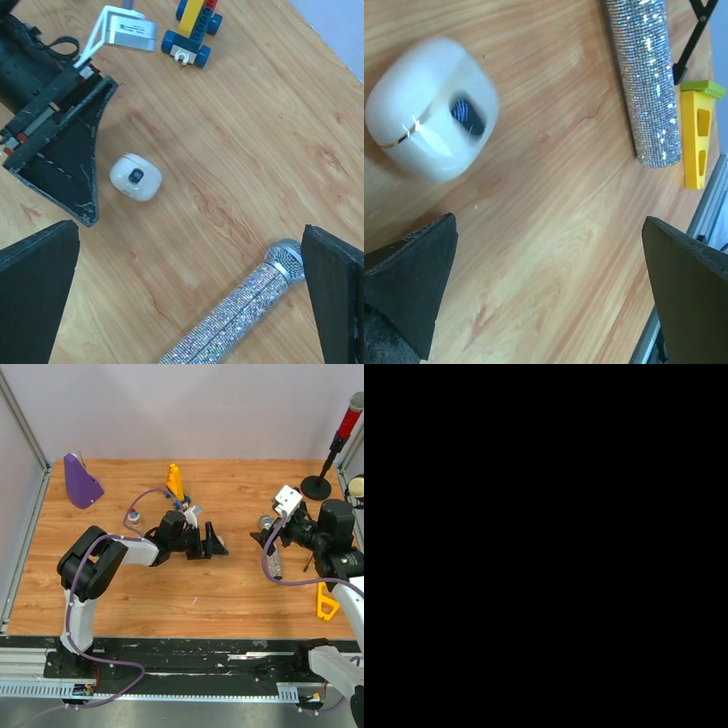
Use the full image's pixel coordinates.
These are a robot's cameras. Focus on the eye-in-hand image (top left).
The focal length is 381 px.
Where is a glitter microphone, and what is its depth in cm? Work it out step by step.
Position in the image: (222, 326)
Opposite edges: (207, 315), (236, 344)
Apparent size = sqrt((236 - 207)**2 + (344 - 315)**2) = 41 px
Actual size ~ 3.7 cm
Distance from the camera = focal length * actual size / apparent size = 381 * 3.7 / 41 = 34.4 cm
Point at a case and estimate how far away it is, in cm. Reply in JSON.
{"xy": [135, 177], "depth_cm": 39.6}
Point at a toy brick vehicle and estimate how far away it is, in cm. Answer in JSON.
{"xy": [193, 26], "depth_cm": 45.1}
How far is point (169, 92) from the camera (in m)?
0.48
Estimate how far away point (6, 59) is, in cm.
27.9
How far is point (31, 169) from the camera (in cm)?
28.1
